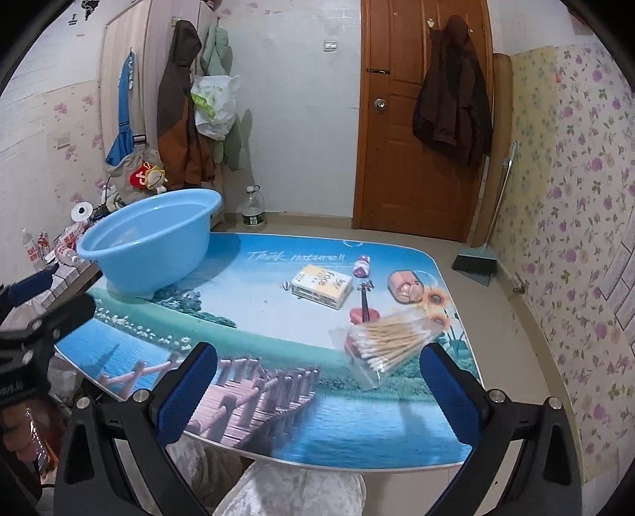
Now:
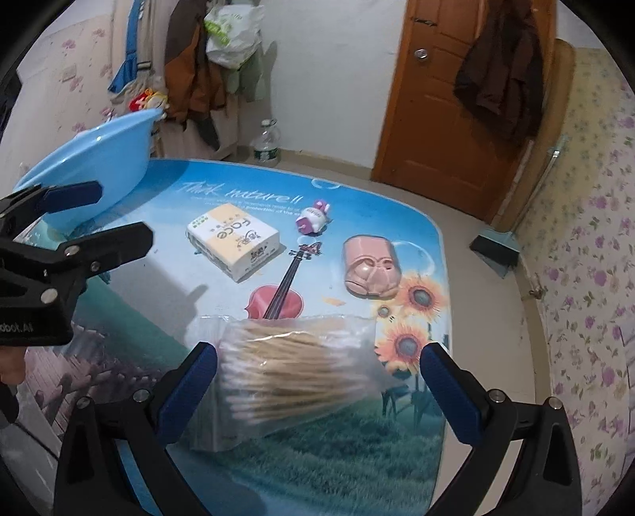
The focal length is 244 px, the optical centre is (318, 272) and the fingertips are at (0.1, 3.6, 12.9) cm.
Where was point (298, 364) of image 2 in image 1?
[396, 334]
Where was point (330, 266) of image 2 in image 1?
[382, 292]
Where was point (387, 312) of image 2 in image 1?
[422, 308]
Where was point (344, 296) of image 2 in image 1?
[397, 305]
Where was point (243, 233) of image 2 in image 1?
[333, 280]
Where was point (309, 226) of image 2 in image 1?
[363, 272]
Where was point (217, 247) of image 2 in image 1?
[323, 290]
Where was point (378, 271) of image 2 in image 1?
[413, 287]
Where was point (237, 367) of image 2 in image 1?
[370, 342]
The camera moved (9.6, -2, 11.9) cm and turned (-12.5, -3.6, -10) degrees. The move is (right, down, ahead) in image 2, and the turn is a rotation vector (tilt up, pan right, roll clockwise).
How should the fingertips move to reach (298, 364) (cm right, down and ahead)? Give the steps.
Same point in image 1: (396, 334)
Lens distortion: too large to triangulate
Depth ≈ 11.2 cm
Right of the camera ≈ -0.9 cm
Down from the camera ≈ 4.4 cm
From the fingertips = (right, down, depth) - fingertips = (-0.9, 4.4, 11.2) - (0.1, 3.6, 12.9) = (-1.0, 0.8, -1.7) cm
Between the fingers? yes
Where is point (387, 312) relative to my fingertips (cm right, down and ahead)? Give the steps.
Same point in image 1: (422, 308)
Lens distortion: too large to triangulate
Depth ≈ 16.4 cm
Right of the camera ≈ 4.9 cm
Down from the camera ≈ 2.8 cm
From the fingertips = (right, down, depth) - fingertips = (4.9, 2.8, 16.4) - (0.1, 3.6, 12.9) = (4.8, -0.8, 3.5) cm
Between the fingers? no
